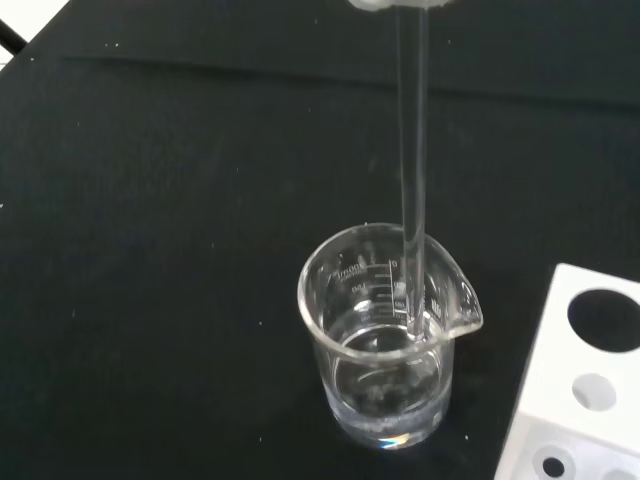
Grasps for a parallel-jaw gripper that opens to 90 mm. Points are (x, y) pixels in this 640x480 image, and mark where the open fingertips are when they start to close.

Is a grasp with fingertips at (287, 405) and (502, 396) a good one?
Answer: No

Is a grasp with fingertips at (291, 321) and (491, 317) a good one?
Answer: Yes

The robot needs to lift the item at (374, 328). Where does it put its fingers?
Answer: [[289, 327], [491, 315]]

